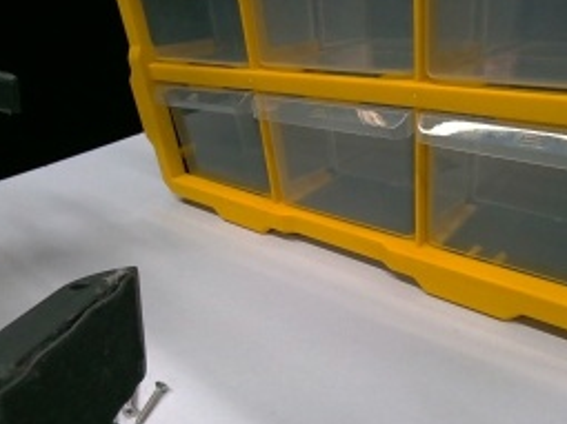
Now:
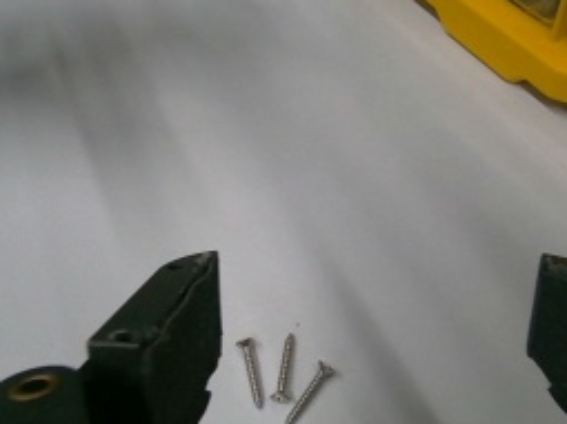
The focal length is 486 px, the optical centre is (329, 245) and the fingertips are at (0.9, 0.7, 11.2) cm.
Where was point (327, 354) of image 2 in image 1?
[162, 382]
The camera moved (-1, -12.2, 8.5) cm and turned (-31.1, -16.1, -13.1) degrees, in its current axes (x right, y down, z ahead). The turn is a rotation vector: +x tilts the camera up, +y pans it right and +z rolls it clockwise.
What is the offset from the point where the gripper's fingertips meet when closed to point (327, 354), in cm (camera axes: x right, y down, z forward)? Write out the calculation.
Match in image 1: (162, 382)
Lens distortion: small
Without the rotation = (162, 382) rotated by (31.1, 16.1, 13.1) degrees = (310, 87)
Parallax in y = 87 − 354 = -267 px
Pixels from centre = 87 − 245 = -158 px
Depth = (focal length × move down − pixels from centre × move ahead) ÷ parallax = (486 × (-12.2) − (-158) × 8.5) ÷ (-267) = (-5929.2 − (-1343)) ÷ (-267) = -4586.2 ÷ (-267) = 17.2 cm
Right of the camera = (x − centre x) × depth ÷ focal length = (327 − 329) × 17.2 ÷ 486 = -0.1 cm
Down from the camera = (y − centre y) × depth ÷ focal length = (354 − 245) × 17.2 ÷ 486 = 3.9 cm
From the fingertips = (right, down, depth) − fingertips = (-0.1, 3.9, 17.2) − (0.9, 0.7, 11.2) = (-1.0, 3.2, 6.0) cm
Between the fingers? no
